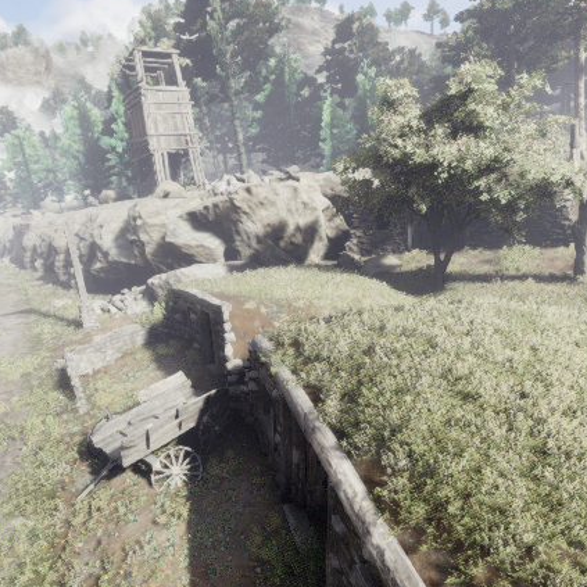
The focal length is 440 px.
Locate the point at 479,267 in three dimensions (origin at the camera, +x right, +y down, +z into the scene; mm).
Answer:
(7265, -1031, 18082)

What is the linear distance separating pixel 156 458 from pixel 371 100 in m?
33.9

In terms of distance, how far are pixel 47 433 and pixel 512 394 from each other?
11.2 m

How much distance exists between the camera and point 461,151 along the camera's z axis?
13367mm

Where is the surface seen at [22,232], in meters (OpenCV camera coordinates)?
(-24.46, -5.50, 38.54)

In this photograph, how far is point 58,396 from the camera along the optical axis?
13.6m

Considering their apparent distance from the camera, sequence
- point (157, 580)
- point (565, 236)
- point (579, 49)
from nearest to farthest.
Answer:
point (157, 580), point (565, 236), point (579, 49)

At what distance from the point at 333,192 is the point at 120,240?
39.8 ft

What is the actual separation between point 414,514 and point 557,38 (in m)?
32.3

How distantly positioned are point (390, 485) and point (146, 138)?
27.6 meters

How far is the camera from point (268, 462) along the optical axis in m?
10.0

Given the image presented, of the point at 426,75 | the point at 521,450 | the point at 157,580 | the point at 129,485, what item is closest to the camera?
the point at 521,450

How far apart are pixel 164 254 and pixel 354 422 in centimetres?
1749

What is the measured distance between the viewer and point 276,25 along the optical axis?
32.1m

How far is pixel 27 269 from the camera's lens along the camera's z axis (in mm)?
34930

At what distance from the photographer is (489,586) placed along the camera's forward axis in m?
4.06

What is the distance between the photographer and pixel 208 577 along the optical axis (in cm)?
754

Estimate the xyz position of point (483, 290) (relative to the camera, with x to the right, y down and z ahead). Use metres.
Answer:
(6.47, -0.09, 15.73)

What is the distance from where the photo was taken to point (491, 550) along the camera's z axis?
4184 mm

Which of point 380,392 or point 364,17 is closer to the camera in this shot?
point 380,392

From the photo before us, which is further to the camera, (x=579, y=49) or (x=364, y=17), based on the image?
(x=364, y=17)

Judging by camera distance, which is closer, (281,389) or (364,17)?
(281,389)

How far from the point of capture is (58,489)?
31.5 feet
